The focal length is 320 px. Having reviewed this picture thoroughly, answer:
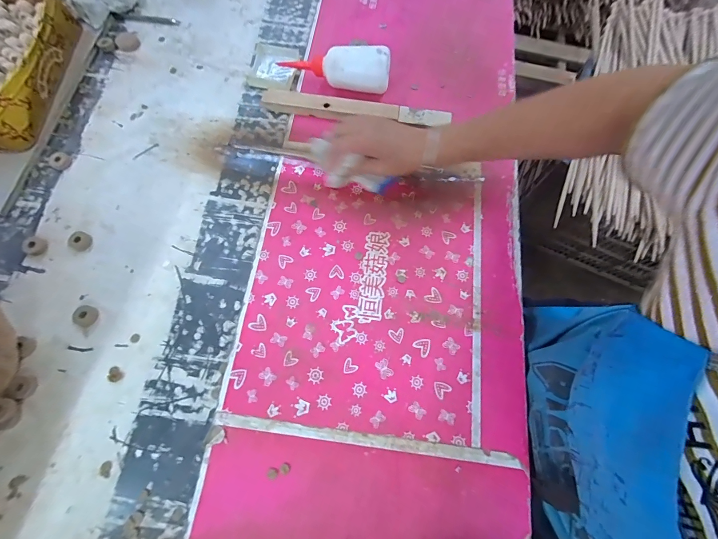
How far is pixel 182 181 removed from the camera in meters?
0.47

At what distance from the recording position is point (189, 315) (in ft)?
1.34

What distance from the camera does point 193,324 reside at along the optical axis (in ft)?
1.33

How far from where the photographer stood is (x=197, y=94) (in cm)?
52.3

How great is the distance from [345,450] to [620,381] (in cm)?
26.9

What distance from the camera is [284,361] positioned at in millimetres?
391

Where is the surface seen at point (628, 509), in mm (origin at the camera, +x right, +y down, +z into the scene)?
(173, 154, 207)

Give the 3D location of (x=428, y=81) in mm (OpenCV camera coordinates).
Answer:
(115, -310, 532)

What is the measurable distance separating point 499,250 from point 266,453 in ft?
1.26

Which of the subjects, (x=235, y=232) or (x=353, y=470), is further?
(x=235, y=232)

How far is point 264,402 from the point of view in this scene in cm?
37.6

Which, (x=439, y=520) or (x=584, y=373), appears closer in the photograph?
(x=584, y=373)

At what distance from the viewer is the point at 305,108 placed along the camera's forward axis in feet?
1.64

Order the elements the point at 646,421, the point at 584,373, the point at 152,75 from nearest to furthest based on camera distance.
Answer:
the point at 646,421 → the point at 584,373 → the point at 152,75

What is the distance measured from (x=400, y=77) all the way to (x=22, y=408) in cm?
66.8

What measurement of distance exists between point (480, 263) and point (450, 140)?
16.3 cm

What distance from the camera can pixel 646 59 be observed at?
82.7cm

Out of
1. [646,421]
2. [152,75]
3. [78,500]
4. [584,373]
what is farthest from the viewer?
[152,75]

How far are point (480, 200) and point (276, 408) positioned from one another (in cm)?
38.7

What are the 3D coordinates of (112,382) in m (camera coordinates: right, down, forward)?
(-0.290, 0.132, 0.379)

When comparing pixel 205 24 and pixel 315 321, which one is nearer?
pixel 315 321

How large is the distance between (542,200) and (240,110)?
834 millimetres

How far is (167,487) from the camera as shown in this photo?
344 millimetres
